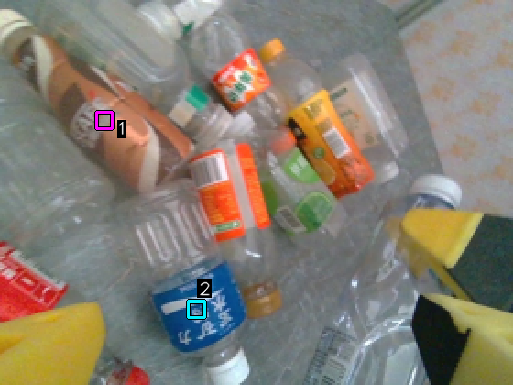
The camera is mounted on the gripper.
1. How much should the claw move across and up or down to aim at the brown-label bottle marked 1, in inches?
4.2 inches left and 0.9 inches up
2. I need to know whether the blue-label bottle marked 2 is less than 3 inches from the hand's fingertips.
no
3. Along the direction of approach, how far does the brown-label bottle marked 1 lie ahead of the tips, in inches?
approx. 5.8 inches
